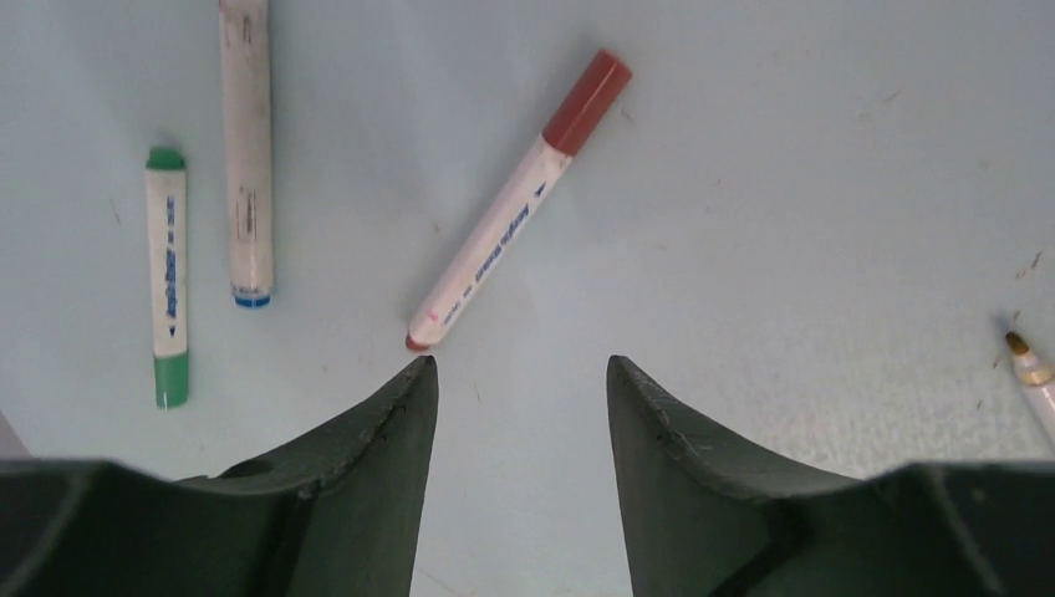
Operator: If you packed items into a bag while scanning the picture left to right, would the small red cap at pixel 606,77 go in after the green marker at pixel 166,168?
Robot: Yes
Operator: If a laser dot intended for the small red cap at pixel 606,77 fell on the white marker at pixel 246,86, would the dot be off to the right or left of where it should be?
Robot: Left
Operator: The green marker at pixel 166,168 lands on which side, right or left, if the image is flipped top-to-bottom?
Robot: Left
